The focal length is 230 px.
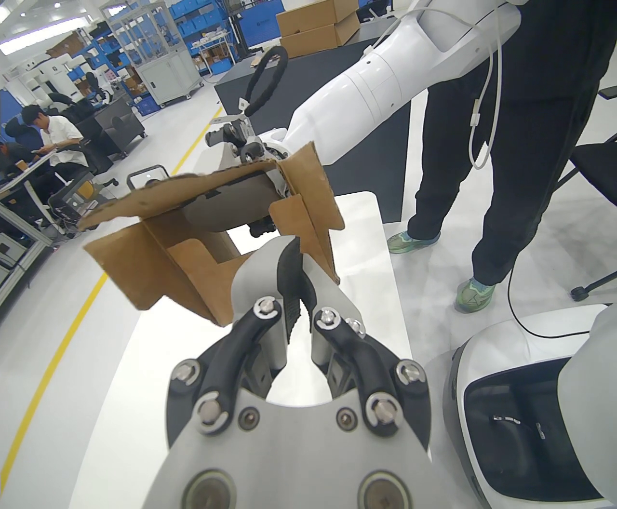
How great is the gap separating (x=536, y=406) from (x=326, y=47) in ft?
4.173

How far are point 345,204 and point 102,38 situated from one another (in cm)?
806.0

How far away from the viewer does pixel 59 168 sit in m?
2.257

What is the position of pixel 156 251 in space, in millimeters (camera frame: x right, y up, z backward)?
(-81, 3, -128)

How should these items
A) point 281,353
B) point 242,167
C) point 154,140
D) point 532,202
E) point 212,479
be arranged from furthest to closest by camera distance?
1. point 154,140
2. point 532,202
3. point 242,167
4. point 281,353
5. point 212,479

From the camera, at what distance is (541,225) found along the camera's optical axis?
1.140 metres

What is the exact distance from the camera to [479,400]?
61.6 cm

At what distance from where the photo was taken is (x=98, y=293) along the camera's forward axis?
5.492 ft

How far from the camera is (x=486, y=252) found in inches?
33.72

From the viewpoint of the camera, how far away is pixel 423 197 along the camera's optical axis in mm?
967

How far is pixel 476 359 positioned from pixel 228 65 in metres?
6.592

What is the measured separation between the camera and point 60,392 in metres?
1.245

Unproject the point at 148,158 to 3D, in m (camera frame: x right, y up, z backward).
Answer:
(-2.159, 1.396, -3.175)

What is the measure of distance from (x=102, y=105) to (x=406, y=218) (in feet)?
15.374

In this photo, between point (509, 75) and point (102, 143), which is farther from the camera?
point (102, 143)

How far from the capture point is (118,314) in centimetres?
149.4

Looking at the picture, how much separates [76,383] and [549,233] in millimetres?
2762

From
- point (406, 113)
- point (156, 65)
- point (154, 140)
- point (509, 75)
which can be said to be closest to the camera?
point (509, 75)

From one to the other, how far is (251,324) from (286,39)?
1.032m

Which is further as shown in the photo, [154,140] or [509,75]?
[154,140]

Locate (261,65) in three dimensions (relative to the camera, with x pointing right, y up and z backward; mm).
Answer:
(-38, 189, -220)

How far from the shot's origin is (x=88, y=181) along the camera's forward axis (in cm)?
235.8

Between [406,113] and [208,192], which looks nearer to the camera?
[208,192]
